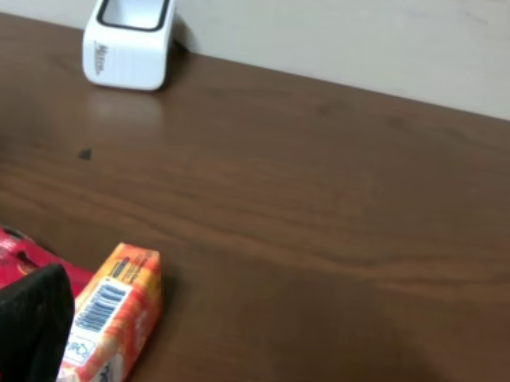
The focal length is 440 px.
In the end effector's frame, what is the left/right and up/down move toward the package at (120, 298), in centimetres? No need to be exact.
Left 8 cm, down 9 cm
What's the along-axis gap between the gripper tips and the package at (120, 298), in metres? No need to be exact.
About 0.09 m
